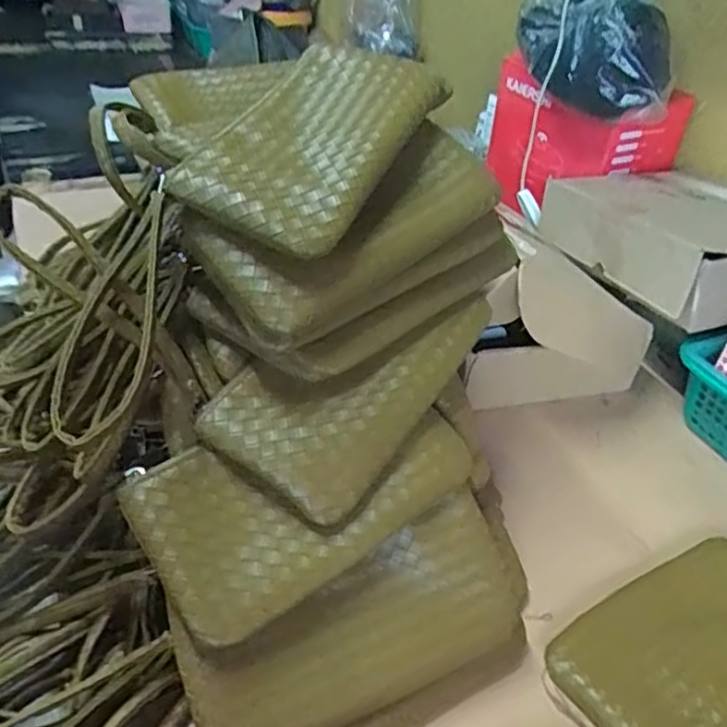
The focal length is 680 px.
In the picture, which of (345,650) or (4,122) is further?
(4,122)

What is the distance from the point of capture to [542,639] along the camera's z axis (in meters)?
0.484

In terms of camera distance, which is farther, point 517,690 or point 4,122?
point 4,122

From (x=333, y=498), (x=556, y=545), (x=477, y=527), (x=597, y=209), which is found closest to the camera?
(x=333, y=498)

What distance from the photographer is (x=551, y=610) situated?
20.22 inches

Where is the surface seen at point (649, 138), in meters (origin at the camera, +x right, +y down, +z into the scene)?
(0.359, -0.283, 0.861)

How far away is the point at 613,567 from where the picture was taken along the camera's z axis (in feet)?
1.795

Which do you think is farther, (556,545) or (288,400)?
(556,545)

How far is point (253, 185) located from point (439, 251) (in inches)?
5.21

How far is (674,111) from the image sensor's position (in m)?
0.867

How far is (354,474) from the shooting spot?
0.418 metres

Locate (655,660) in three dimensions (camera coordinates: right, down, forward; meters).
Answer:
(0.197, 0.200, 0.464)

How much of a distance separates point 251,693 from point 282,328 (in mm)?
206

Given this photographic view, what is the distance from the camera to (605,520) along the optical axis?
1.905 ft

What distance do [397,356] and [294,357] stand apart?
0.077 meters

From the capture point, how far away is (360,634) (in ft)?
1.376

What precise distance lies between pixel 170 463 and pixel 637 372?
537 mm

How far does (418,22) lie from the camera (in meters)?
1.393

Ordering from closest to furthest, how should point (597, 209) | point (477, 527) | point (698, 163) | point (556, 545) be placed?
1. point (477, 527)
2. point (556, 545)
3. point (597, 209)
4. point (698, 163)

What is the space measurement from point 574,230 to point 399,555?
0.512m

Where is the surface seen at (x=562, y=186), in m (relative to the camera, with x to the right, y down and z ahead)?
(0.233, -0.208, 0.806)

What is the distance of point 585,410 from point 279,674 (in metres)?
0.434

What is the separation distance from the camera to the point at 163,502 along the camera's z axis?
0.393m
